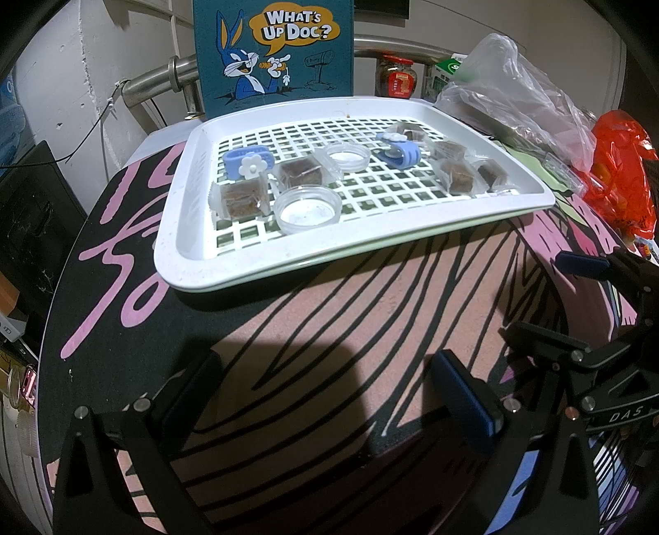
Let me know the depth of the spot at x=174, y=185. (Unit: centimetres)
That's 15 cm.

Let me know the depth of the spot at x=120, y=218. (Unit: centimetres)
That's 19 cm.

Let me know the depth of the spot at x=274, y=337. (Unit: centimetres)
That's 12 cm.

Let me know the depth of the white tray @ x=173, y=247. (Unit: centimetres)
That's 11 cm.

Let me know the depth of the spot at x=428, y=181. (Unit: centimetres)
That's 19 cm.

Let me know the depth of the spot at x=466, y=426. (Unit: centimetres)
That's 7 cm.

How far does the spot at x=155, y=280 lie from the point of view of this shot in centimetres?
It's 14 cm away.

